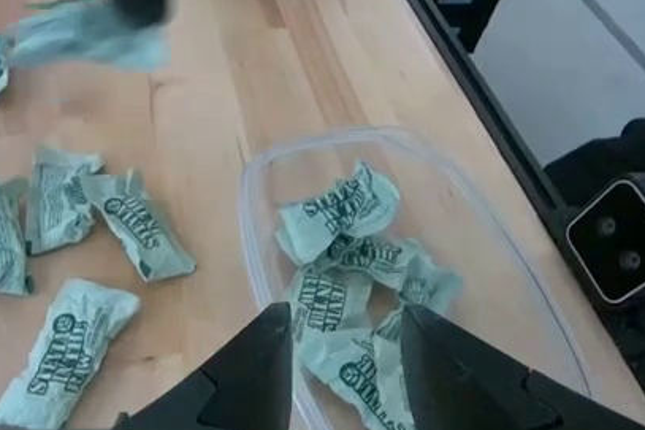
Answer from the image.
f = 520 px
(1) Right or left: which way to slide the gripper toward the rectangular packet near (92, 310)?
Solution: left
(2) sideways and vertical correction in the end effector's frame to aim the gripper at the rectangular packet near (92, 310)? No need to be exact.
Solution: 9 cm left / 4 cm down
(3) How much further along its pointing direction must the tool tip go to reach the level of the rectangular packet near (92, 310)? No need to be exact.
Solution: 7 cm
